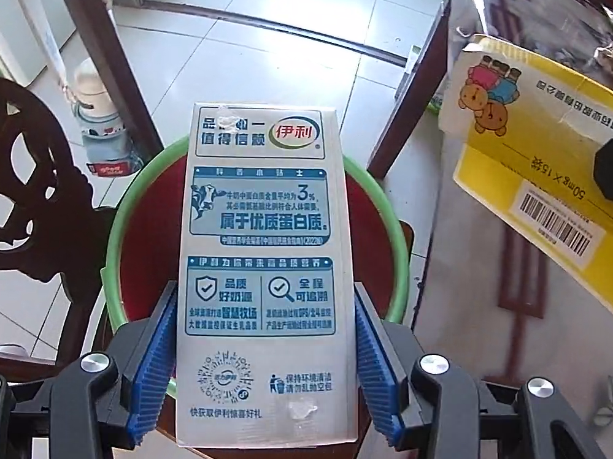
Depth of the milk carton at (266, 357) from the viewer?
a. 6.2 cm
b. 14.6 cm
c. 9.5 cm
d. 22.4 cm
c

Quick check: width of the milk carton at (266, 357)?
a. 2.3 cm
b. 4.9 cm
b

